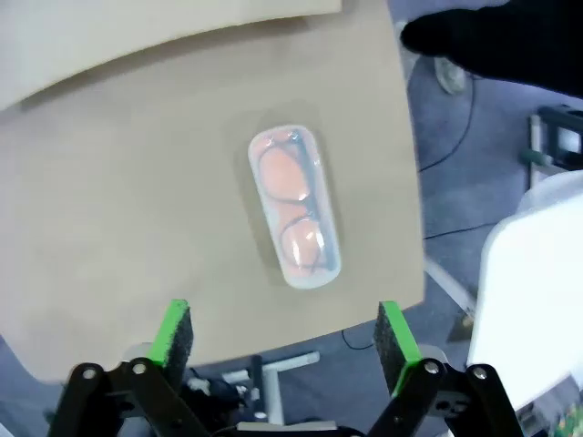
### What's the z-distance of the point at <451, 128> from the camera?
I'd say 118.3 cm.

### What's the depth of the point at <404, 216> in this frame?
Around 34.4 cm.

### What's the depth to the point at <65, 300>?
Close to 32.4 cm.

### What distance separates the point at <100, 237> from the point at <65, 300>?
11.1 cm

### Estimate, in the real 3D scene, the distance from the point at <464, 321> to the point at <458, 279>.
Roughly 35.4 cm in a straight line.

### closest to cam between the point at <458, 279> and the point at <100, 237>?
The closer one is the point at <100, 237>.

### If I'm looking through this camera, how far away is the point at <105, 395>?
Roughly 7.9 cm from the viewpoint.

